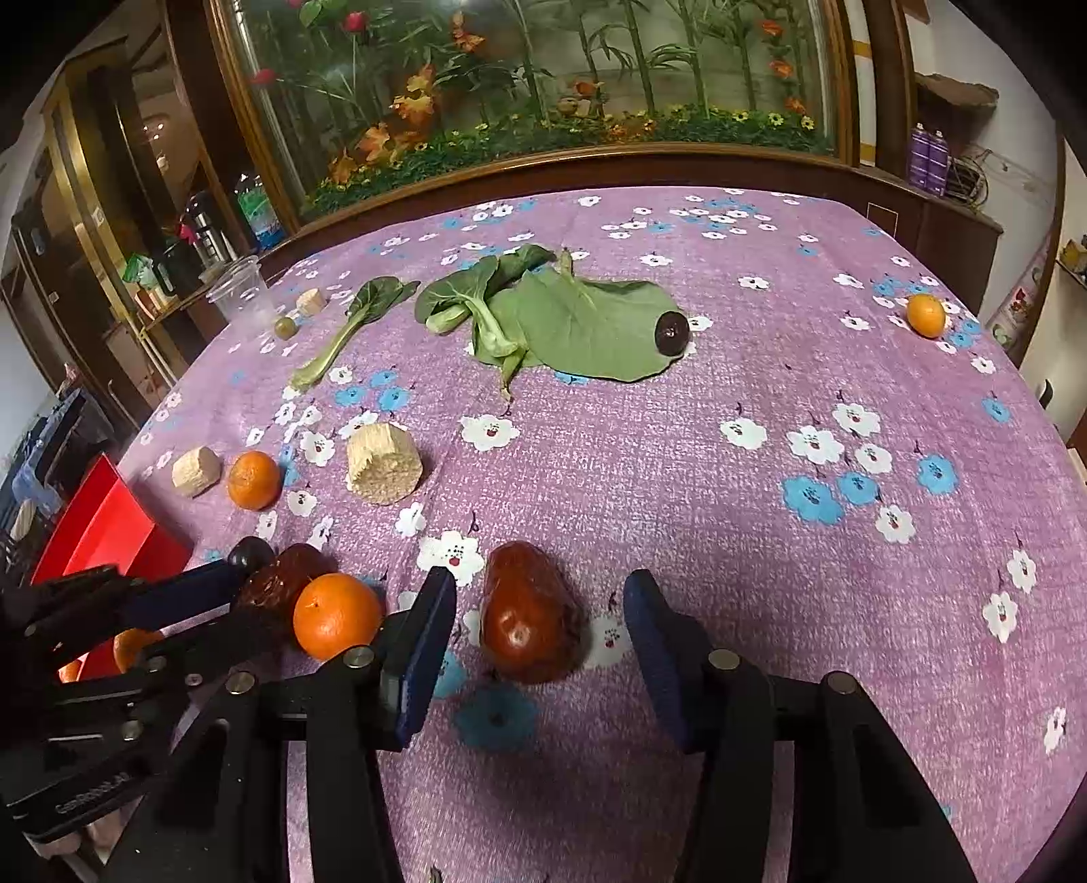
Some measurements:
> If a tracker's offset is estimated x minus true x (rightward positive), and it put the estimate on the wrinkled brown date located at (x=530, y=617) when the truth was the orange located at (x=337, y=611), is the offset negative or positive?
Positive.
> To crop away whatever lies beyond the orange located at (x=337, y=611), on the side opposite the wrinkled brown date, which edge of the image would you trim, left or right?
Left.
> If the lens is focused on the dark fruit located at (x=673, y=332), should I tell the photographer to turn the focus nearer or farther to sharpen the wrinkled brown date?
Nearer.
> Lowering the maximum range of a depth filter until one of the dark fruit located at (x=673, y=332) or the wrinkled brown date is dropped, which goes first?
The dark fruit.
